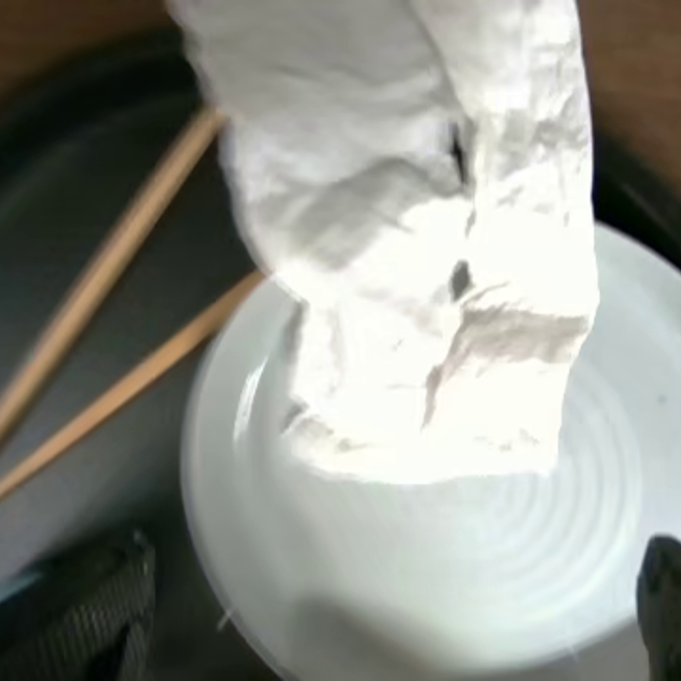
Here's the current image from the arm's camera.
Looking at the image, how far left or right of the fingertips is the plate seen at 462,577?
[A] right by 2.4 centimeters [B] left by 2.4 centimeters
A
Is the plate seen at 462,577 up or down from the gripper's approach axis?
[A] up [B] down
B
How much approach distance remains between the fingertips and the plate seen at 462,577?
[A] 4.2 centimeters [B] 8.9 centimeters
B
